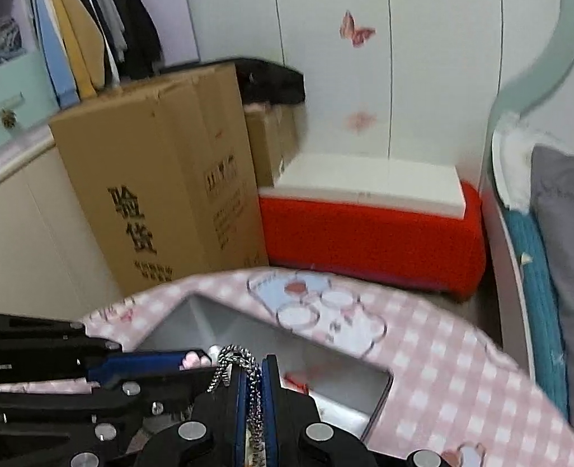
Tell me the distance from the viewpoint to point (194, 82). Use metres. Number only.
0.714
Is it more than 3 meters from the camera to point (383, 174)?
no
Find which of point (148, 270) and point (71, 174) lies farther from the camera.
point (148, 270)
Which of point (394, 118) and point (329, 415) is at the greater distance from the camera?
point (394, 118)
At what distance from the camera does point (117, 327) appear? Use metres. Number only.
0.286
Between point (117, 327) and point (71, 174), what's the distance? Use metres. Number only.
0.757
